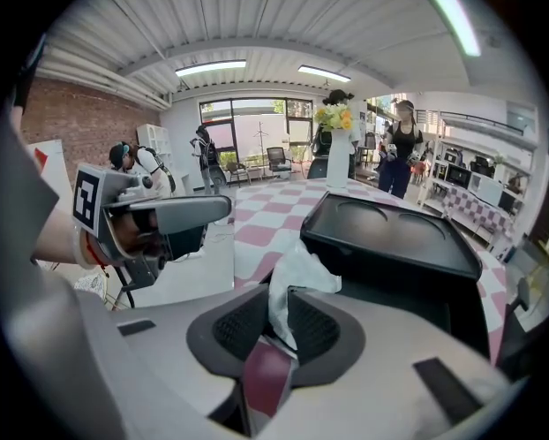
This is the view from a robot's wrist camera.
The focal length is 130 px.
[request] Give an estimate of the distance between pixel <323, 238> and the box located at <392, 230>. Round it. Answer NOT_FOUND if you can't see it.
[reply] 0.1 m
